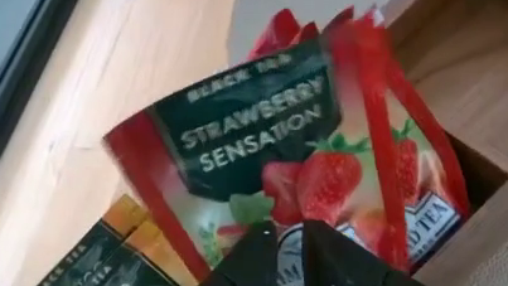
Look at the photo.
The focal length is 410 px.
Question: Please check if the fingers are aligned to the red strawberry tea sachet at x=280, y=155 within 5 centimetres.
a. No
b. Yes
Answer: b.

